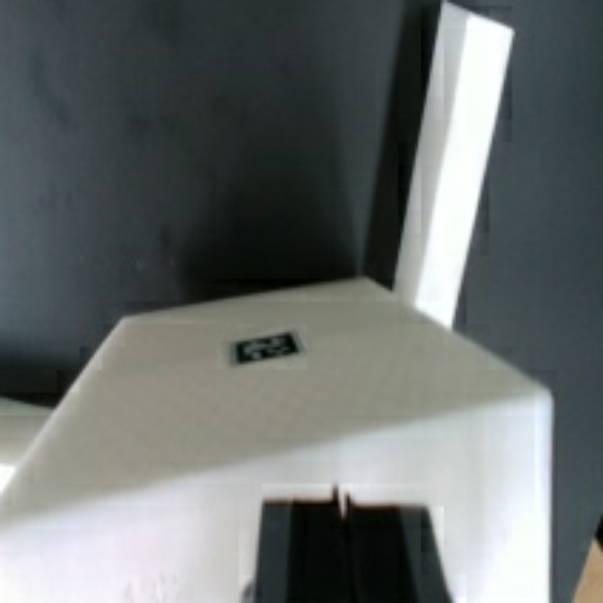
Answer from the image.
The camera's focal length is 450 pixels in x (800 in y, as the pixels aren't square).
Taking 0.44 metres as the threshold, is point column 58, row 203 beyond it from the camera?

No

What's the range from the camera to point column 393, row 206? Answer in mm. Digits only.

231

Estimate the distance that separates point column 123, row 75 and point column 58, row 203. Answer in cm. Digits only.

4.8

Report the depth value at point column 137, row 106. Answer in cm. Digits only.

20.8

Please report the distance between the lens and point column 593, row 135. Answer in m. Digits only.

0.233

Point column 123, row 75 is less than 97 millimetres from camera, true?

No

